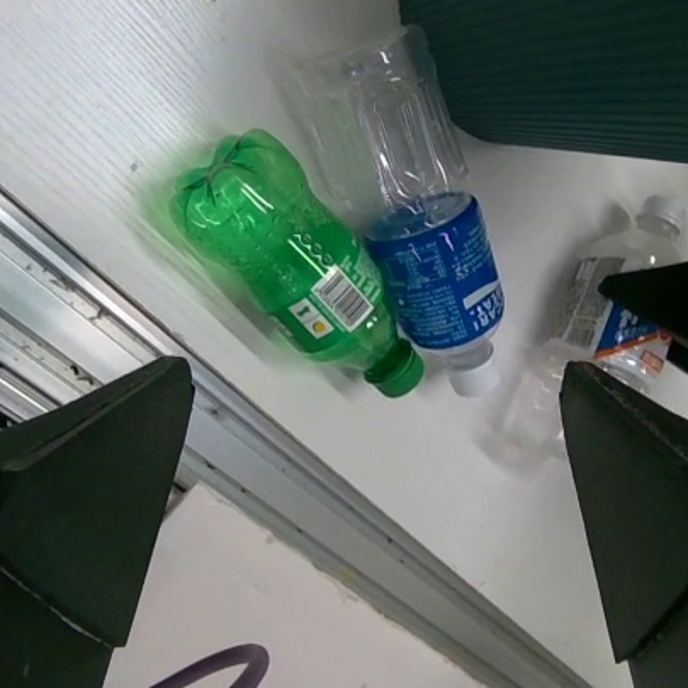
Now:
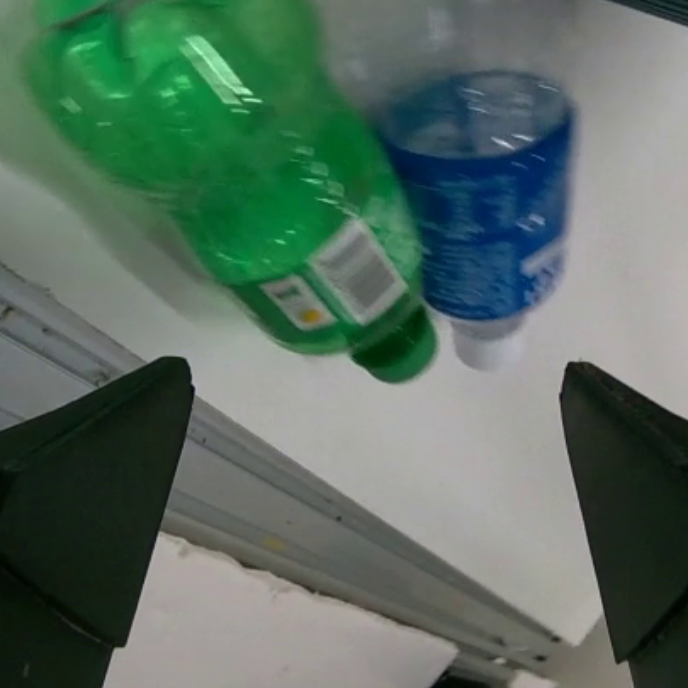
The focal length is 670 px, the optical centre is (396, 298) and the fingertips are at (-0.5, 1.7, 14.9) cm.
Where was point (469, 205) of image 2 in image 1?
[417, 264]
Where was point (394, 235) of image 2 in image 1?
[363, 278]
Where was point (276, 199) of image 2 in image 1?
[289, 257]
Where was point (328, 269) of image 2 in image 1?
[322, 294]
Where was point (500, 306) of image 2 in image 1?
[457, 333]
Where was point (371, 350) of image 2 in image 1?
[374, 369]
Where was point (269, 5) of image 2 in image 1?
[277, 166]
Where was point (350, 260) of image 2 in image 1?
[335, 289]
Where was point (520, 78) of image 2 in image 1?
[439, 195]
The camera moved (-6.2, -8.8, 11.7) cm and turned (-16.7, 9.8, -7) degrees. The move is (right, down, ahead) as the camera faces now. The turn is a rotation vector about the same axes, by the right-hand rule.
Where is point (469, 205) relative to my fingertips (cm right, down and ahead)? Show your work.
Match in image 1: (417, 264)
Lens distortion: small
Corrected for the turn = (417, 264) rotated by (16.7, -9.8, 7) degrees = (316, 54)
Disparity in x = 316 - 469 = -153 px
Pixels from centre = 316 - 396 = -80 px
Depth = (focal length × move right - pixels from centre × move ahead) / disparity = (670 × (-6.2) - (-80) × 11.7) / (-153) = (-4154 - (-936)) / (-153) = -3218 / (-153) = 21.0 cm
Right of the camera = (x - centre x) × depth / focal length = (469 - 396) × 21.0 / 670 = 2.3 cm
Down from the camera = (y - centre y) × depth / focal length = (205 - 298) × 21.0 / 670 = -2.9 cm
Offset = (right, down, depth) - fingertips = (2.3, -2.9, 21.0) - (-0.5, 1.7, 14.9) = (2.8, -4.6, 6.1) cm
Between the fingers? no
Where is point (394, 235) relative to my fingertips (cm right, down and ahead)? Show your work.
Match in image 1: (363, 278)
Lens distortion: small
Corrected for the turn = (363, 278) rotated by (16.7, -9.8, 7) degrees = (256, 60)
Disparity in y = 60 - 235 = -175 px
Pixels from centre = 60 - 298 = -238 px
Depth = (focal length × move down - pixels from centre × move ahead) / disparity = (670 × (-8.8) - (-238) × 11.7) / (-175) = (-5896 - (-2784.6)) / (-175) = -3111.4 / (-175) = 17.8 cm
Right of the camera = (x - centre x) × depth / focal length = (394 - 396) × 17.8 / 670 = -0.1 cm
Down from the camera = (y - centre y) × depth / focal length = (235 - 298) × 17.8 / 670 = -1.7 cm
Offset = (right, down, depth) - fingertips = (-0.1, -1.7, 17.8) - (-0.5, 1.7, 14.9) = (0.4, -3.4, 2.9) cm
Between the fingers? no
